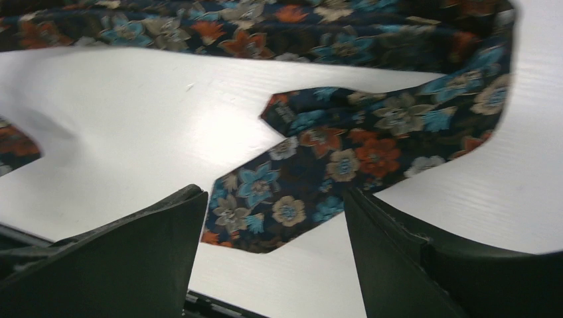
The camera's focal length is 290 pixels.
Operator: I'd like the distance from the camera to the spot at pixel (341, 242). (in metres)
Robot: 0.238
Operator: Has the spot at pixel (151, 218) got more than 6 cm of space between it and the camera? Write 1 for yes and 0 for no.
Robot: 1
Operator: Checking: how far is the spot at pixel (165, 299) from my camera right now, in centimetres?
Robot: 9.9
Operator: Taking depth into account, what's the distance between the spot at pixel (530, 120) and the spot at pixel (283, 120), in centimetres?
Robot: 16.7
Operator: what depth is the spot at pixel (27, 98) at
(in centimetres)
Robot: 26.1
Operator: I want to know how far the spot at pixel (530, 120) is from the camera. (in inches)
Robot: 7.4
